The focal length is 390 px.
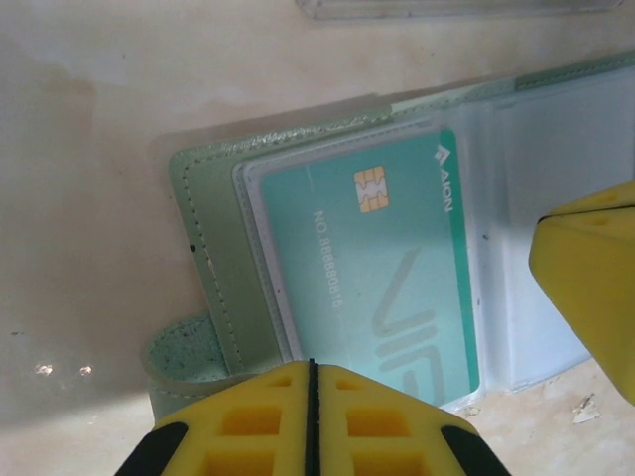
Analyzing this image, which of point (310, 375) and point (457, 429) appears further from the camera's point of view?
point (310, 375)

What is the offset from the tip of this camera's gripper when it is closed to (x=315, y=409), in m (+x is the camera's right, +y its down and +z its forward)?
(0.000, -0.003, -0.022)

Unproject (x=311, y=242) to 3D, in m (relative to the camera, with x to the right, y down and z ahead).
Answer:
(0.000, 0.000, 0.101)

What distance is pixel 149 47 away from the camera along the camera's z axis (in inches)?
3.34

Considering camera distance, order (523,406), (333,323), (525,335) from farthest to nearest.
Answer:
1. (523,406)
2. (525,335)
3. (333,323)

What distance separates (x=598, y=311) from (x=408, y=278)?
4.5 cm

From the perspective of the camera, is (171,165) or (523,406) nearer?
(171,165)

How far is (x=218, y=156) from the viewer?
0.095 meters

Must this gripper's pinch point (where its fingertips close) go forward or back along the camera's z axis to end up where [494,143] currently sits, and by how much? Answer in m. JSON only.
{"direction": "forward", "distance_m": 0.018}

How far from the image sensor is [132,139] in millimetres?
88

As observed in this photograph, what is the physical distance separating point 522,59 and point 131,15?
4.20 inches

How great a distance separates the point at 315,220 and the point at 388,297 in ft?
0.104

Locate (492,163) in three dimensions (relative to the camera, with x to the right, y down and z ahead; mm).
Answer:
(52, -23, 112)

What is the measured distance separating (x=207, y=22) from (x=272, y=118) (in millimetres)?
25

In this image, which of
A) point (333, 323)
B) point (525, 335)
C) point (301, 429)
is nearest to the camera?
point (301, 429)

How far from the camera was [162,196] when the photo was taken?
93mm

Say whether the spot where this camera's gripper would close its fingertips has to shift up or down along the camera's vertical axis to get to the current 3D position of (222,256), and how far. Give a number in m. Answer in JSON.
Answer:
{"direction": "up", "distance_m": 0.030}

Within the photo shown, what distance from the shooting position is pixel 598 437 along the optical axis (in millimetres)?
173

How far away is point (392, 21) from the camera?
10.0 cm

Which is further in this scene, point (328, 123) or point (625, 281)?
point (328, 123)

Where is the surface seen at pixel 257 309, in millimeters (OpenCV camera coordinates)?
(-14, 18, 103)

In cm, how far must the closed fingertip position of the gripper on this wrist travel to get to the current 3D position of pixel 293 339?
1.6

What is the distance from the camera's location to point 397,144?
0.104m

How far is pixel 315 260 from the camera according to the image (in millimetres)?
103

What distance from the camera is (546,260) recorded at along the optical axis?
0.093 metres

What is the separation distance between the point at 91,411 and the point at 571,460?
19.2cm

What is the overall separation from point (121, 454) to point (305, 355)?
5.6cm
